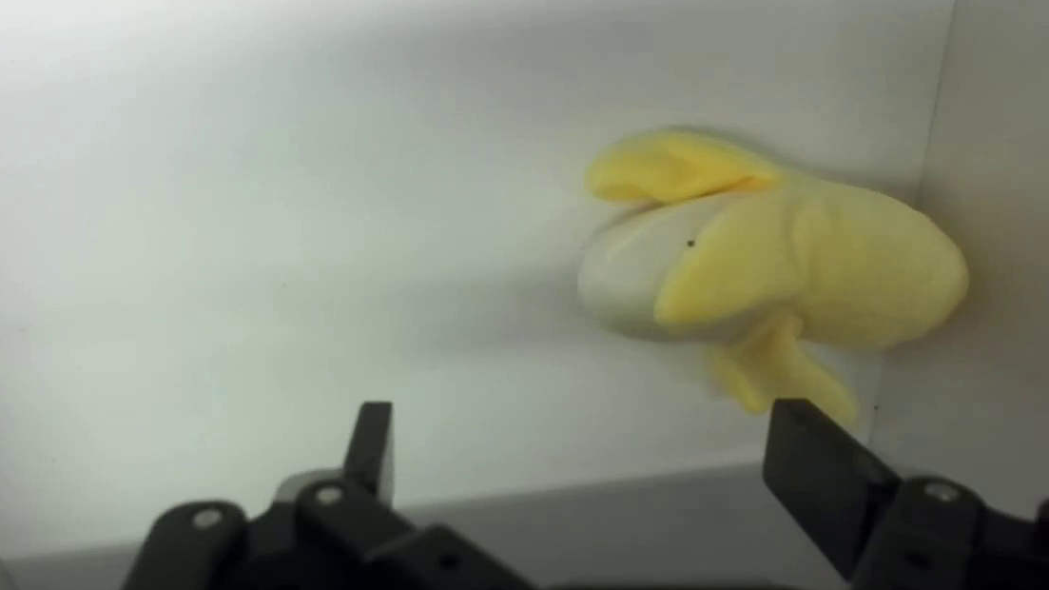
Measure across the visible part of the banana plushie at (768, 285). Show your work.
True size ≈ 10.6 cm
Endpoints: (605, 228), (914, 337)
Apparent size = √((914 - 605)² + (337 - 228)²) = 328 px
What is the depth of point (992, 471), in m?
0.231
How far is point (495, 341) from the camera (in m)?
0.265
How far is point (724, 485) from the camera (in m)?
0.303
